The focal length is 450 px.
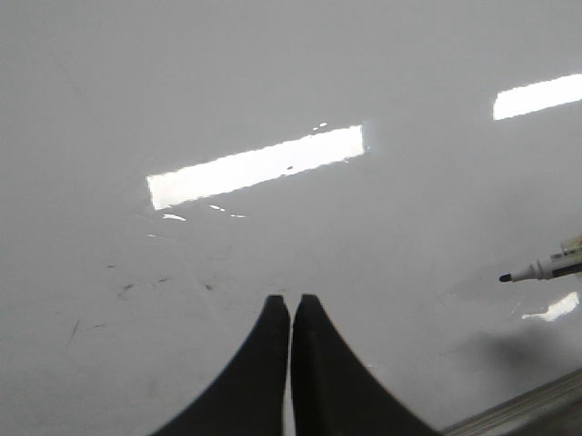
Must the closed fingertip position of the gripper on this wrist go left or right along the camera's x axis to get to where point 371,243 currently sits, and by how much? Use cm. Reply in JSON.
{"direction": "right", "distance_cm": 6.1}

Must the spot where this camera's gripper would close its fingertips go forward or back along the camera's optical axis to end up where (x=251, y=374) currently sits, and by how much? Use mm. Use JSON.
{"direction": "back", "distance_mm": 40}

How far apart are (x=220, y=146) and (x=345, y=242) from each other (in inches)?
4.85

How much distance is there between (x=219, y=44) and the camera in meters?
0.40

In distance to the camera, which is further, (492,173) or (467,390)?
(492,173)

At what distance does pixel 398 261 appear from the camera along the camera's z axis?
33.4 cm

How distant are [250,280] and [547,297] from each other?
0.750 ft

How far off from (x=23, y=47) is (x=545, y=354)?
455 millimetres

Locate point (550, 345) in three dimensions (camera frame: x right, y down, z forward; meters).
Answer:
(0.189, 0.106, 0.330)

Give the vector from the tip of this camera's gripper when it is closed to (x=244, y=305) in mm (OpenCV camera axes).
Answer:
(-31, 38, 184)

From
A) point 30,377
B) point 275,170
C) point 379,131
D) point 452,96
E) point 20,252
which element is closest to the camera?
point 30,377

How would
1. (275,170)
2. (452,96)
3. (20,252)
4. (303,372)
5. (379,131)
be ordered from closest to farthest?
1. (303,372)
2. (20,252)
3. (275,170)
4. (379,131)
5. (452,96)

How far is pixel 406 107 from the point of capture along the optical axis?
1.356 feet

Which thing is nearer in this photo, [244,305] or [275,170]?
[244,305]

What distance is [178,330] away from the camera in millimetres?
285

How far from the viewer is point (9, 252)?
0.944ft

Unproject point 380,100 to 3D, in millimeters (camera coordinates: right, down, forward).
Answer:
(82, -91, 411)

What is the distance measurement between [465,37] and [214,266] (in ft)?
1.19

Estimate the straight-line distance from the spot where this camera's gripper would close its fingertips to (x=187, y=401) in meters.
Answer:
0.18

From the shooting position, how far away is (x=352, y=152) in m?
0.38

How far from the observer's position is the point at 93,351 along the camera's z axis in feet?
0.89

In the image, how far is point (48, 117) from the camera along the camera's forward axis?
0.34 m

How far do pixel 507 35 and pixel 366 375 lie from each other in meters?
0.52

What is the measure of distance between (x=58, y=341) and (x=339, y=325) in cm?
17.4

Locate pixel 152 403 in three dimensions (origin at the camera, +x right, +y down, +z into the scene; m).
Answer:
(-0.081, 0.118, 0.262)

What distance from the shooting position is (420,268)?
13.19 inches

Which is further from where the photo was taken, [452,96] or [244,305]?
[452,96]
